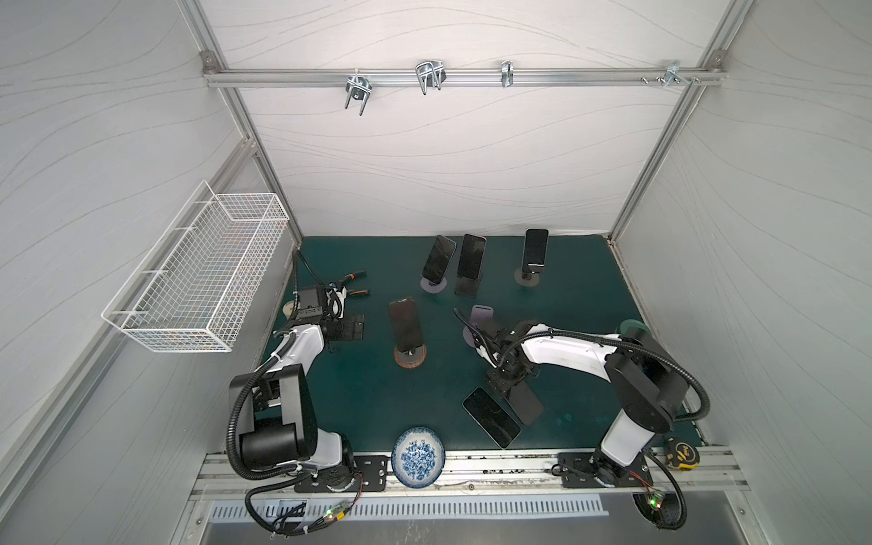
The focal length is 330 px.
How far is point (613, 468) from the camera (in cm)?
65.1
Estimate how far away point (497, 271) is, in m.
1.146
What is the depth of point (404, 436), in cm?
76.1
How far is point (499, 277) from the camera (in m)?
1.130
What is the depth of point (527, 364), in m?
0.648
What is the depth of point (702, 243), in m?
0.862
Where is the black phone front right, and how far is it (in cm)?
(501, 427), 104.9 cm
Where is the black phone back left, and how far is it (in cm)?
(437, 264), 129.7 cm
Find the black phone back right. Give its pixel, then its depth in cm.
(536, 244), 105.3 cm
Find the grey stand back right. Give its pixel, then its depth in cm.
(525, 279), 112.9 cm
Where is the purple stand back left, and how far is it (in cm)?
(429, 286), 110.6 cm
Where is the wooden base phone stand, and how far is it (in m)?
(413, 359), 0.930 m
